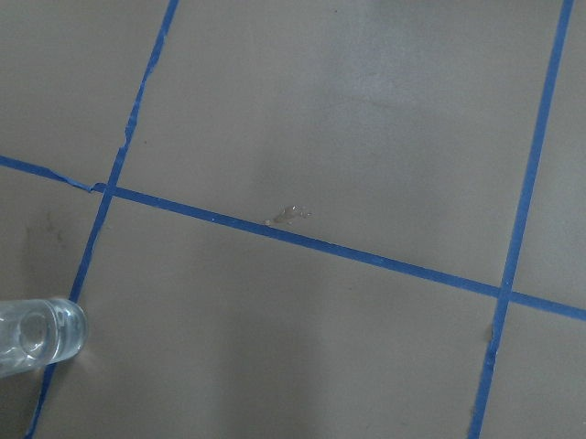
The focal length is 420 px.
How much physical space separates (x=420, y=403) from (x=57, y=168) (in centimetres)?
43.0

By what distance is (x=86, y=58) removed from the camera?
0.457 metres

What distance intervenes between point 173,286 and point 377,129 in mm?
257

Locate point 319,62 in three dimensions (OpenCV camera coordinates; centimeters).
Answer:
(2.6, -16.1, 43.9)

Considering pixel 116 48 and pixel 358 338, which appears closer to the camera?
pixel 358 338

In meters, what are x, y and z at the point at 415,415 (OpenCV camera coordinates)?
(0.111, 0.181, 0.388)

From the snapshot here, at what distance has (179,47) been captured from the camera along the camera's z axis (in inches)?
17.77

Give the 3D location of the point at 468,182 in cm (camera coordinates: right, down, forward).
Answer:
(17.0, -3.5, 41.3)

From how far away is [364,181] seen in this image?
0.419m

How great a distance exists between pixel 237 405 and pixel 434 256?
0.768 feet

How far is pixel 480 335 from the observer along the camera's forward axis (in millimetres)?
393

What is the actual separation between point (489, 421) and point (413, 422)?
2.69 inches

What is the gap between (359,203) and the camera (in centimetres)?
41.7

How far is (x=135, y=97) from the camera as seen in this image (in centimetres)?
44.7

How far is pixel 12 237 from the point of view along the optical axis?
0.435 meters

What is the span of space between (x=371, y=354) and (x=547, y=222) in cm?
20.9

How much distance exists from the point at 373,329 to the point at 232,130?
9.55 inches

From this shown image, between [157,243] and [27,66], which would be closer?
[157,243]

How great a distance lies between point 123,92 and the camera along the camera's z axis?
0.449 m

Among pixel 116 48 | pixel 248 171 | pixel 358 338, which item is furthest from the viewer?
pixel 116 48

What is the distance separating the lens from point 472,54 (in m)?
0.430

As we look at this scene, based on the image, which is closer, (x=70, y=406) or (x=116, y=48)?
(x=70, y=406)

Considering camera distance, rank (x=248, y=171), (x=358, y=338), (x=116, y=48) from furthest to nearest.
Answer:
(x=116, y=48) → (x=248, y=171) → (x=358, y=338)
